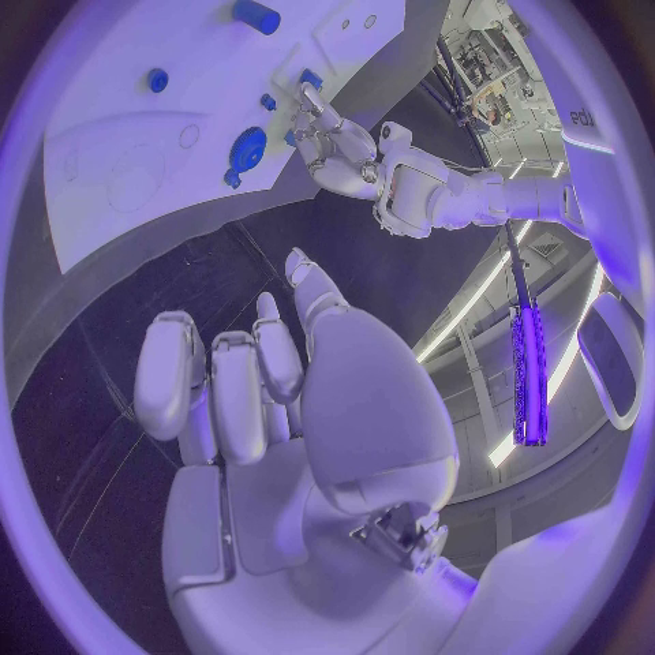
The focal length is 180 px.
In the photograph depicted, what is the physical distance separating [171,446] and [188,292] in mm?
515

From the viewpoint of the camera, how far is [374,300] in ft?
3.962

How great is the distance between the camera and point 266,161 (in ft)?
0.923

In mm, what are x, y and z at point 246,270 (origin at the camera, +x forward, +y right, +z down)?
(919, -396, -241)

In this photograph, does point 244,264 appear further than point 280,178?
Yes

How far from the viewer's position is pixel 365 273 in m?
1.148

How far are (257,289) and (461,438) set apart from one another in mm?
3098

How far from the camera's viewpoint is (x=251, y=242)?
0.962 meters

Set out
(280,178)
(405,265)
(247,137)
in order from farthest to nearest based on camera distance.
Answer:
(405,265), (280,178), (247,137)

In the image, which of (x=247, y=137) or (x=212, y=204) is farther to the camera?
(x=212, y=204)

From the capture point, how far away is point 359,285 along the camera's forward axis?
1.168m

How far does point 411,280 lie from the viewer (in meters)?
1.165

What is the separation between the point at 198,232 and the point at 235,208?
3.57 inches

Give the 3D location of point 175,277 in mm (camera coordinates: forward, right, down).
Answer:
(645, -633, -173)

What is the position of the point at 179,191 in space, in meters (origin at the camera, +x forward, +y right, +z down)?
(0.164, -0.175, -0.135)

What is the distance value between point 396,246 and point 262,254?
0.831m

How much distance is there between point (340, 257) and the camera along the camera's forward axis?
110.3 cm

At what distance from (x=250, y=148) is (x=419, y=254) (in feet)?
3.953

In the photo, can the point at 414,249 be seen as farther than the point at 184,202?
Yes

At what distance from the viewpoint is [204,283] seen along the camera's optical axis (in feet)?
2.442

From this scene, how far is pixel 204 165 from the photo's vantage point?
170mm

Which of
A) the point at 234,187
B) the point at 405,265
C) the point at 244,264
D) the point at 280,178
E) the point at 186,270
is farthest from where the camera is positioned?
the point at 405,265

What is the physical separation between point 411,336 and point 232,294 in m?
1.235
